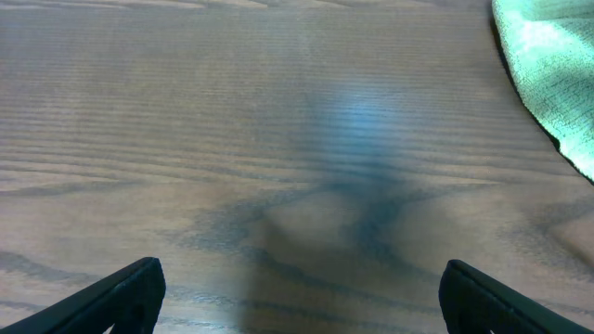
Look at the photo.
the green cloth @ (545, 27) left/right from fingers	right by 21 centimetres
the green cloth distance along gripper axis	21 centimetres
